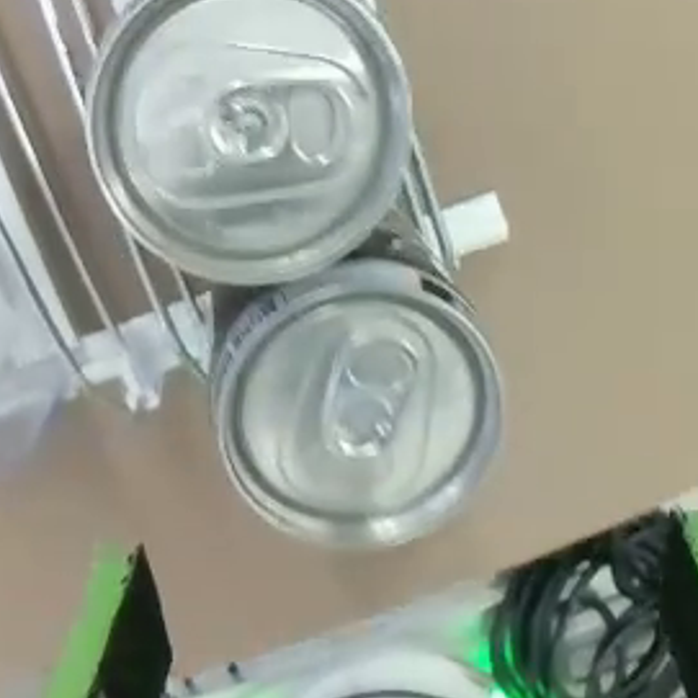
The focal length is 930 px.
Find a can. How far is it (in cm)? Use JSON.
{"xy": [248, 106], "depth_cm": 15.0}
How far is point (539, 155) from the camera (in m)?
0.314
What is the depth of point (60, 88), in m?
0.278
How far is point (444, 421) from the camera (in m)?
0.172
